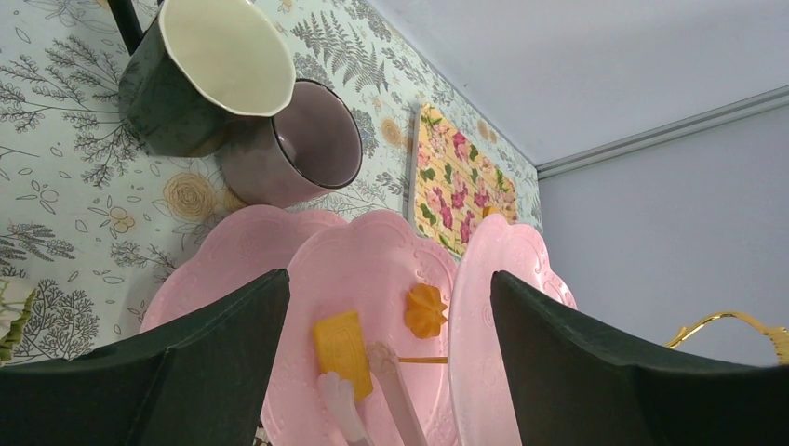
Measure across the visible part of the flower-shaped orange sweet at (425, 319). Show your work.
Actual span ~ 4.1 cm
Edge pixels: (424, 338), (427, 285)
Apparent span = sqrt((427 - 424)**2 + (338 - 285)**2) = 53 px
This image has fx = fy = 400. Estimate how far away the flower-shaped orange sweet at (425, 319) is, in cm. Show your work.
Depth = focal length * actual span / apparent span = 400 * 4.1 / 53 = 30.9 cm
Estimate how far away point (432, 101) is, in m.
0.64
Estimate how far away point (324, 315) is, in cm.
24.3
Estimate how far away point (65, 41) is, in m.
0.27
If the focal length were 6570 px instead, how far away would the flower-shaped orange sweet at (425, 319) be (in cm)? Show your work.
Depth = focal length * actual span / apparent span = 6570 * 4.1 / 53 = 508.2 cm
